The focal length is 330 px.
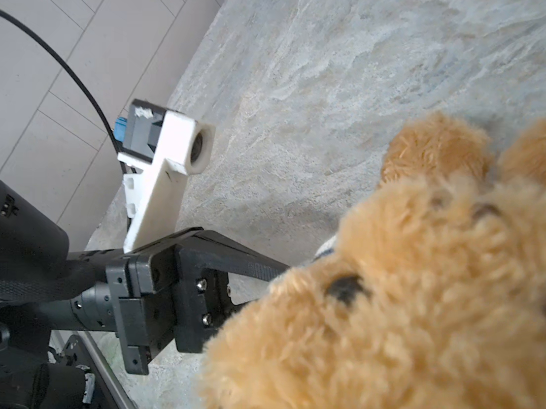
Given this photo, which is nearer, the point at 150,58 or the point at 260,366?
the point at 260,366

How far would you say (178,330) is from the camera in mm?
192

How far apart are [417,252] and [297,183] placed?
1.000 feet

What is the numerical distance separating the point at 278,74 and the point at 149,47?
0.350 meters

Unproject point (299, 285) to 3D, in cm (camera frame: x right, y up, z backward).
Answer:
(0.6, -1.8, -7.6)

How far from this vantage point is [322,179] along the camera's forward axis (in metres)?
0.358

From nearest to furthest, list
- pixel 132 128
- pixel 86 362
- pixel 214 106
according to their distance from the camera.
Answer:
1. pixel 132 128
2. pixel 86 362
3. pixel 214 106

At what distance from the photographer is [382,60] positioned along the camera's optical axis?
389 mm

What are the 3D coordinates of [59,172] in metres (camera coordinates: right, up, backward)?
(-0.412, 0.056, -0.604)

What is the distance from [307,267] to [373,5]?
44.0cm

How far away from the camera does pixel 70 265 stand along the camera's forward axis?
20.7 centimetres

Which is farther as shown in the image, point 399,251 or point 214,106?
point 214,106

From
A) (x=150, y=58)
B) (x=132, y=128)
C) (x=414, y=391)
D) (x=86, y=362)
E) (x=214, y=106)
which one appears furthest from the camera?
(x=150, y=58)

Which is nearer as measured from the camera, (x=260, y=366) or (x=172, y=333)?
(x=260, y=366)

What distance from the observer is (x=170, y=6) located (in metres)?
0.696

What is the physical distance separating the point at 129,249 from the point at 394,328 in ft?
0.544

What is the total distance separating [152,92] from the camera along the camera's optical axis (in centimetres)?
70.4

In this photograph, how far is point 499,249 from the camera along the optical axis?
68 millimetres

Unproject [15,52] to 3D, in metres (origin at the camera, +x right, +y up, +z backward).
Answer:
(-0.431, 0.235, -0.530)

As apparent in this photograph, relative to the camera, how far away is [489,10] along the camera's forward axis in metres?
0.344

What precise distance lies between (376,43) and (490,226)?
38.4 cm

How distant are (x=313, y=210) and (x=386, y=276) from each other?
275 mm

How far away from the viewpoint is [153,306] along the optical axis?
176 mm
